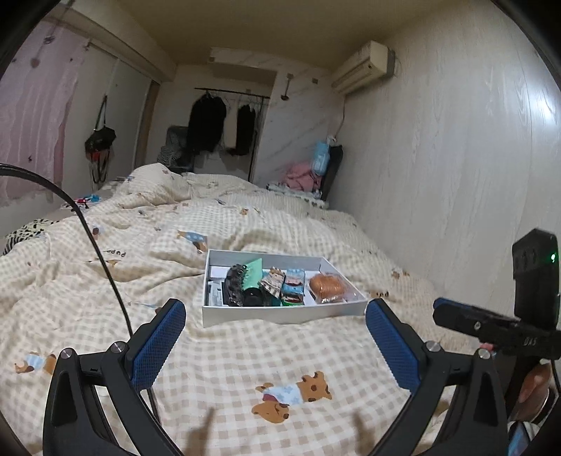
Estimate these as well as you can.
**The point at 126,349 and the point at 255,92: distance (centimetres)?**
Best guess: 284.7 cm.

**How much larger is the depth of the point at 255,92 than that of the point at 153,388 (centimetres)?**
The gap is 207.4 cm.

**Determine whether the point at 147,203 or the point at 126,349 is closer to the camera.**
Looks like the point at 126,349.

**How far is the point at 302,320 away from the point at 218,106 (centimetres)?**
Straight line: 245.8 cm.

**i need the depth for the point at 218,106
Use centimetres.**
About 202.4 cm from the camera.

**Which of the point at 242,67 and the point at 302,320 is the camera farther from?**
The point at 242,67 is further.

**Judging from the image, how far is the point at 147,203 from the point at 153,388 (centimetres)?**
75.6 cm

